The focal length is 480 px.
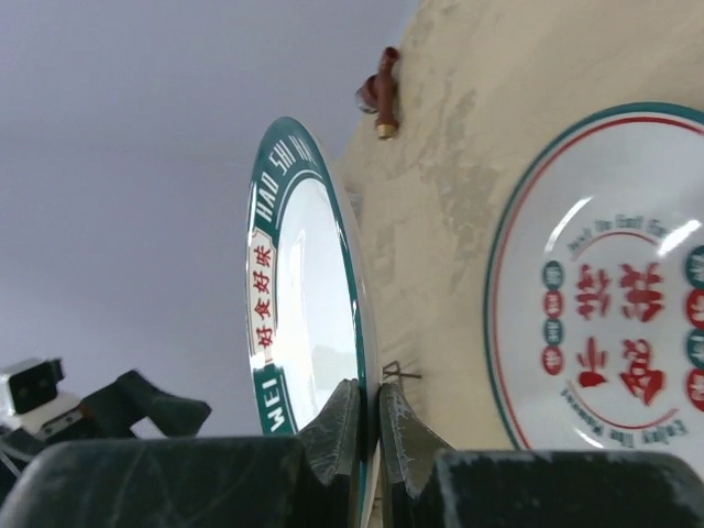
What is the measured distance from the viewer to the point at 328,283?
0.722 feet

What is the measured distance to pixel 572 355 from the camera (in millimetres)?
258

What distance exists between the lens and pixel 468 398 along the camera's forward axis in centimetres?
38.2

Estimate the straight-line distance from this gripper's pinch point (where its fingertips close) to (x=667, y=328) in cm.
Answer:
14.3

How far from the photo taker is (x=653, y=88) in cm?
21.9

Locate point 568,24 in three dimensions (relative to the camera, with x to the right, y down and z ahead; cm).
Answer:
(13.1, -14.5, 28.2)

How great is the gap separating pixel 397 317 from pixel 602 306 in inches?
12.82

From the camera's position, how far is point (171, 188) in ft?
3.087

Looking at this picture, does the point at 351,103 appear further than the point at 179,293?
No

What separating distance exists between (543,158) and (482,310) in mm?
116

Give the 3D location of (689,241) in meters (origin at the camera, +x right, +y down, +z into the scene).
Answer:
(0.142, -0.010, 0.191)

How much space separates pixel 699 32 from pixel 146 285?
34.75 inches

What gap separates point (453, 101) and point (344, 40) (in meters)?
0.252

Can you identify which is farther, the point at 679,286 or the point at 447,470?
the point at 679,286

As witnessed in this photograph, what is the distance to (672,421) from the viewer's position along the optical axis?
7.65 inches

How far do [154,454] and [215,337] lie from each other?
0.905 meters

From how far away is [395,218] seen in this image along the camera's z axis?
573 millimetres

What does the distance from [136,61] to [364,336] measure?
27.04 inches

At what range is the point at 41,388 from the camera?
464 millimetres

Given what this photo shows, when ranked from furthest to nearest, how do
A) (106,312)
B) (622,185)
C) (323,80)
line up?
(106,312), (323,80), (622,185)

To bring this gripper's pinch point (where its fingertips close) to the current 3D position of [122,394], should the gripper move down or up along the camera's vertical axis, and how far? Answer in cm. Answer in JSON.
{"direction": "down", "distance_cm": 9.6}

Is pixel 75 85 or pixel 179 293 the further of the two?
pixel 179 293

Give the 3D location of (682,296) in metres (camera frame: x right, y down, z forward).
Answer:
(0.141, 0.014, 0.194)

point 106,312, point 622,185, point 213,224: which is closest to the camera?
point 622,185

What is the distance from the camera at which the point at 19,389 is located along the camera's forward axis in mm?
449

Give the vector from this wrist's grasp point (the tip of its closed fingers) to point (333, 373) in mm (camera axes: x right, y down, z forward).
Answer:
(-14, 11, 67)

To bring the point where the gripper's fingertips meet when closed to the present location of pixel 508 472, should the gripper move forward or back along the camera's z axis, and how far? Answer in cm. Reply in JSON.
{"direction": "back", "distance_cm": 11.4}
